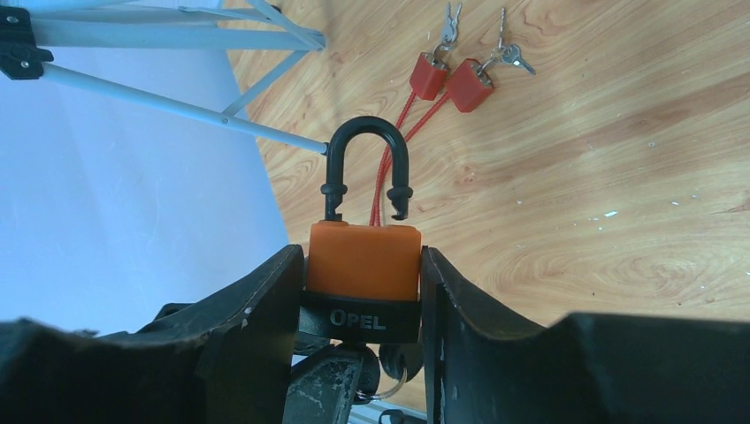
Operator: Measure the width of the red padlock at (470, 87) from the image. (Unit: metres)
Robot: about 0.034 m
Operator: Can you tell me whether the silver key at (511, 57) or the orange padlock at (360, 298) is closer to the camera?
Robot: the orange padlock
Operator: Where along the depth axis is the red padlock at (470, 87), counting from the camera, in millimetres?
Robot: about 312 mm
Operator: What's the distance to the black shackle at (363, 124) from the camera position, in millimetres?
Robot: about 145 mm
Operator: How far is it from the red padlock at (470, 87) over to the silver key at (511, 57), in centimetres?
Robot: about 3.8 cm
